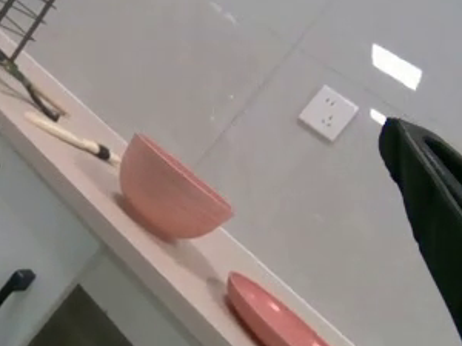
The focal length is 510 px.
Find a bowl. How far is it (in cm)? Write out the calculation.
Pixel: (173, 203)
Edges: (122, 162), (209, 233)
Apparent size = √((209 − 122)² + (233 − 162)²) = 112 px
Actual size ≈ 12.0 cm
Depth = focal length × actual size / apparent size = 510 × 12.0 / 112 = 54.6 cm
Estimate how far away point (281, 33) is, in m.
1.048
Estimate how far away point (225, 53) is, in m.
1.092
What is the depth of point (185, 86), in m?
1.115
